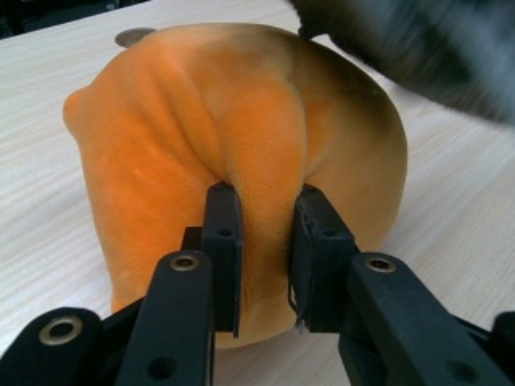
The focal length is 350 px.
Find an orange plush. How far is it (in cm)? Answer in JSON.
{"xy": [227, 103], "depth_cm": 11.0}
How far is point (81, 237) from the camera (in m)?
0.20
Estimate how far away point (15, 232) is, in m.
0.20
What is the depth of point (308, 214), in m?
0.09
